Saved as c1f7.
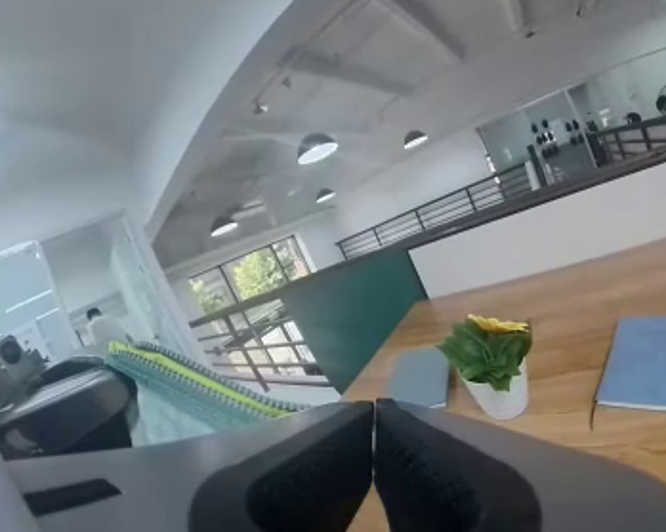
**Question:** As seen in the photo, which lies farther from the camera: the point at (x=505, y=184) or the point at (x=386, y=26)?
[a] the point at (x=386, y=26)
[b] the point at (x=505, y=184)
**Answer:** [b] the point at (x=505, y=184)

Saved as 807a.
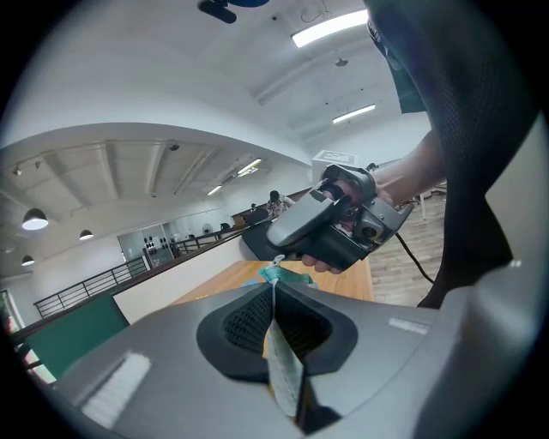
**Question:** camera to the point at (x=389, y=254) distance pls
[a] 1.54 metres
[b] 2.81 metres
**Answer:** [a] 1.54 metres

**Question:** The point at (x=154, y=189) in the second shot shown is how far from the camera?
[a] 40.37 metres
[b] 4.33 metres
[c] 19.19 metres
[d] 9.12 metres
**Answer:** [b] 4.33 metres

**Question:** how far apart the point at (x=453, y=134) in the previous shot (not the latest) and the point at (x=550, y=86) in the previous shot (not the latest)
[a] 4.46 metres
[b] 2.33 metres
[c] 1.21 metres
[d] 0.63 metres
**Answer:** [b] 2.33 metres

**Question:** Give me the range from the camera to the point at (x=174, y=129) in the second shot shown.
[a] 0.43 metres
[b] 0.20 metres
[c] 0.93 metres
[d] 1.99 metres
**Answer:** [c] 0.93 metres

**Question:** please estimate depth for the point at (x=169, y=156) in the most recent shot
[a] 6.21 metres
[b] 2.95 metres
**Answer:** [b] 2.95 metres

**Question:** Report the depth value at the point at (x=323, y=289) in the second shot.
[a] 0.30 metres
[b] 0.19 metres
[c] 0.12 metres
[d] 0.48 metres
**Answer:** [d] 0.48 metres

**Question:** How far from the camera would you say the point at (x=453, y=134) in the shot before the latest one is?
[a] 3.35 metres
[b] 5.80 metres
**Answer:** [b] 5.80 metres

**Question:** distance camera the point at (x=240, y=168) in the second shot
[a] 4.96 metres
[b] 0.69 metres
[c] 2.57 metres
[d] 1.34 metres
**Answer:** [a] 4.96 metres

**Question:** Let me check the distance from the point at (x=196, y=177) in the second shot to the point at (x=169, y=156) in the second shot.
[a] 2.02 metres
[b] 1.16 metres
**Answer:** [a] 2.02 metres

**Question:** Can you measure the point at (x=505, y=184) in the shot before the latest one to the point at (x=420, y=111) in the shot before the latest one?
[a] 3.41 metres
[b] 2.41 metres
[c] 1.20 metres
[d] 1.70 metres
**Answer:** [b] 2.41 metres

